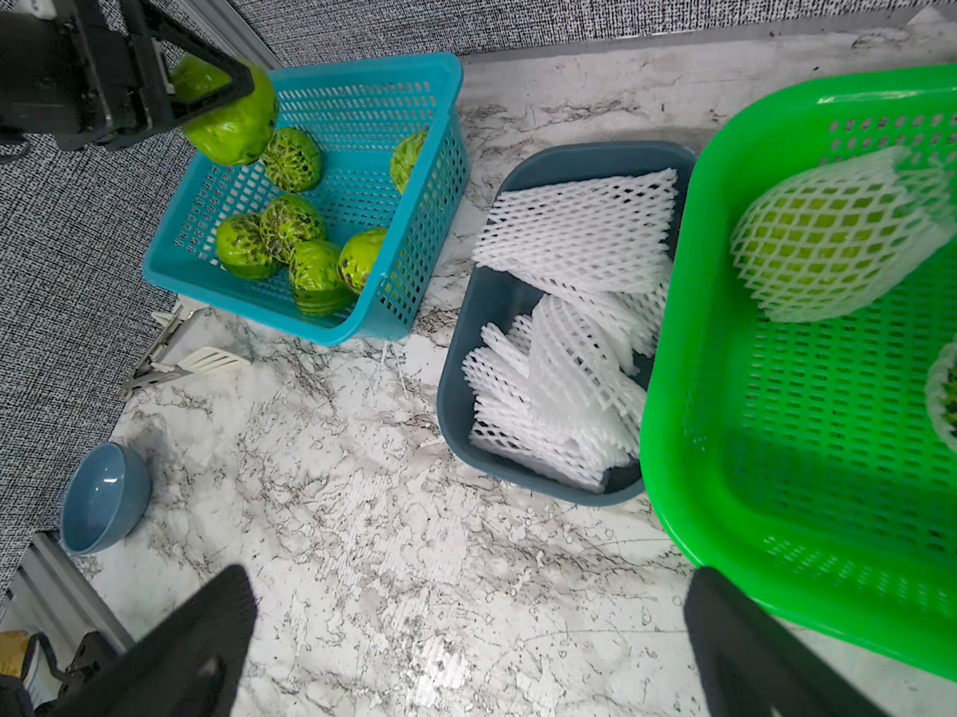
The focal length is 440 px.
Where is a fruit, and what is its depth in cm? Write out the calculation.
Location: (292, 154)
Opposite edges: (264, 166), (320, 153)
Size in the image = √((320 − 264)² + (166 − 153)²) = 57 px
Real size ≈ 6.9 cm
Depth = focal length × real size / size in the image = 440 × 6.9 / 57 = 53.3 cm
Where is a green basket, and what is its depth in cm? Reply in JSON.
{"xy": [812, 490], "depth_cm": 27.4}
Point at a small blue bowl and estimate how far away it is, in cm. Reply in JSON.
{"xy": [107, 496], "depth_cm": 55.8}
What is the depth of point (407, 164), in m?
0.434
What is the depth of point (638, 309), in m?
0.304
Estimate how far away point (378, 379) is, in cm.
45.5
